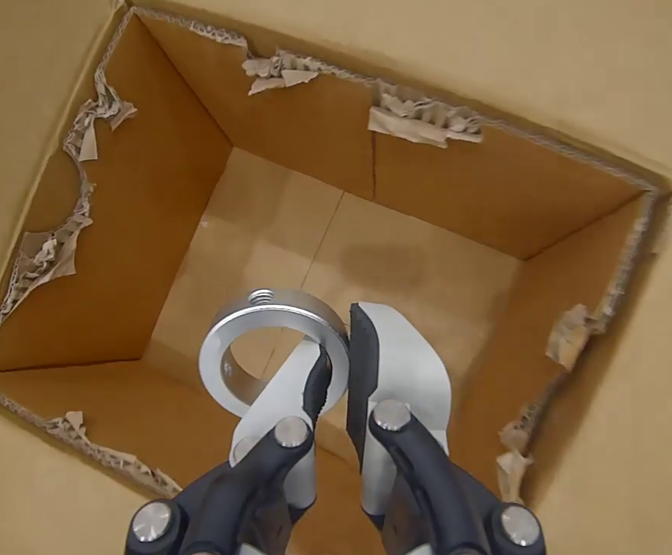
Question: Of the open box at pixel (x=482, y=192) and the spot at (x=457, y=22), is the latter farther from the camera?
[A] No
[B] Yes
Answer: [A]

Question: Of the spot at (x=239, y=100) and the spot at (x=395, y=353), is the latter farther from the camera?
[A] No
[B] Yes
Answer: [A]

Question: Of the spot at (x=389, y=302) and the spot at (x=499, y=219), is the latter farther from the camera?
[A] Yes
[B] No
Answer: [B]

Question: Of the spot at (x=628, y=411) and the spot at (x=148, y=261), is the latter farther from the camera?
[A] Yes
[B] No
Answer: [A]

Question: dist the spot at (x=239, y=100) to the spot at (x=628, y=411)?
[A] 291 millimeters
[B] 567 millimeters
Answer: [A]

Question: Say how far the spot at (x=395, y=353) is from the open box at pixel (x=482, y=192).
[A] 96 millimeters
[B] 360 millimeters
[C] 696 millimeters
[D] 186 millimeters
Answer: [D]

